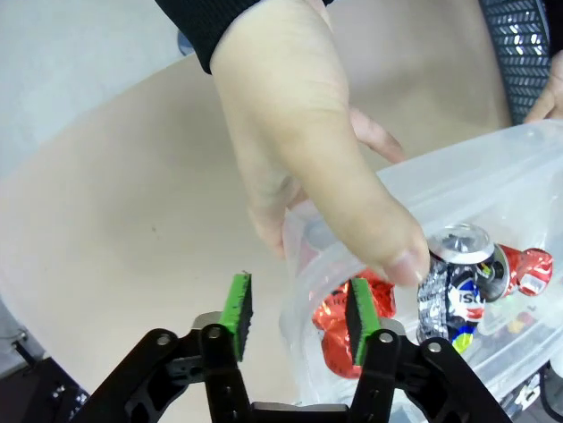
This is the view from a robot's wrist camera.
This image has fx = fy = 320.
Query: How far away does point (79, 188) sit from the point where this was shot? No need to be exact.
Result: Roughly 37 cm.
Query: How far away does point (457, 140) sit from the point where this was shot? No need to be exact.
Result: Roughly 45 cm.
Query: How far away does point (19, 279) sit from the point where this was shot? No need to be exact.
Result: Roughly 38 cm.
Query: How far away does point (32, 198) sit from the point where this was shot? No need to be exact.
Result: Roughly 35 cm.
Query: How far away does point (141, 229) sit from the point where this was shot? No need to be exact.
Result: Roughly 40 cm.
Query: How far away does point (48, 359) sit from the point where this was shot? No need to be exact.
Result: Roughly 126 cm.
